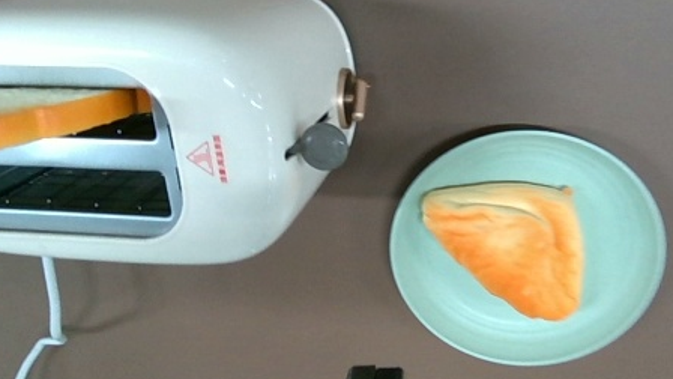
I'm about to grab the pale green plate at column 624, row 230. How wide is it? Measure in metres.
0.202
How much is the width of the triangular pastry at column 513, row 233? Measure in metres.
0.098
